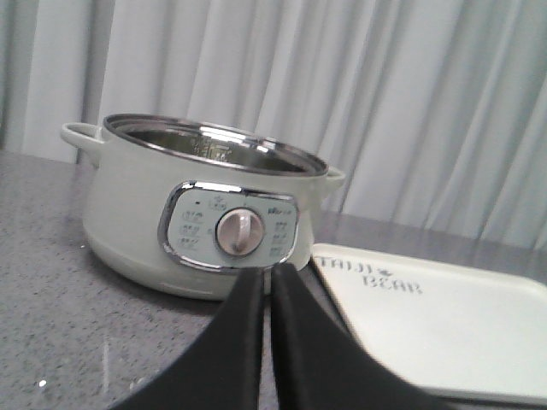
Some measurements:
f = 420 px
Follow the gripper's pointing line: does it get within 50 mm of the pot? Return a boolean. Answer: False
